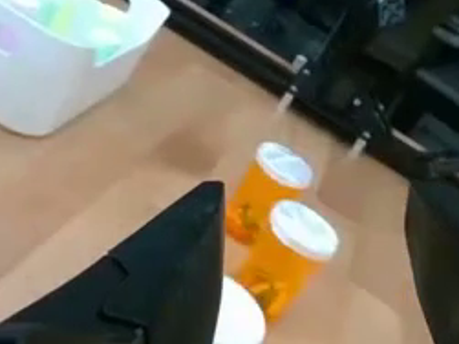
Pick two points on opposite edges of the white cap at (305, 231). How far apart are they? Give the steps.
True size ≈ 4.7 cm
Edges: (271, 211), (335, 249)
Apparent size = √((335 − 271)² + (249 − 211)²) = 74 px
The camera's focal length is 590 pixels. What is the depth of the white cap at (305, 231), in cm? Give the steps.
Distance = focal length × true size / apparent size = 590 × 4.7 / 74 = 37.5 cm
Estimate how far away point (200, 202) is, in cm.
9.6
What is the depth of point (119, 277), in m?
0.070
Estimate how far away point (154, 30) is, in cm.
52.9
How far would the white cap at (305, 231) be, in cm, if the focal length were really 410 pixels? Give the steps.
Distance = focal length × true size / apparent size = 410 × 4.7 / 74 = 26.0 cm
